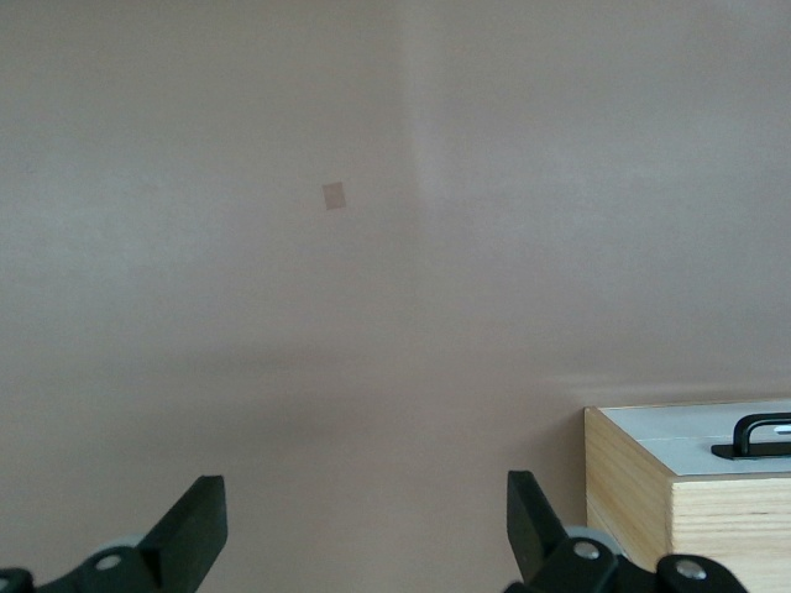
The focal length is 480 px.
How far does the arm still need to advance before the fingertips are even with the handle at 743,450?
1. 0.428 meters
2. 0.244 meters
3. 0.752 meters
2
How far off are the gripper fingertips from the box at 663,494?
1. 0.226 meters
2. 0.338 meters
2
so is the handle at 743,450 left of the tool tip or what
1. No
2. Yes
1
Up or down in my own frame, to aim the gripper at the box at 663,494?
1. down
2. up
1
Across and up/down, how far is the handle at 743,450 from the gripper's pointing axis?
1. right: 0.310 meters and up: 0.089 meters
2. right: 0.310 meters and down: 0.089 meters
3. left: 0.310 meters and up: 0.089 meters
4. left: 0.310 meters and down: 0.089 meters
2
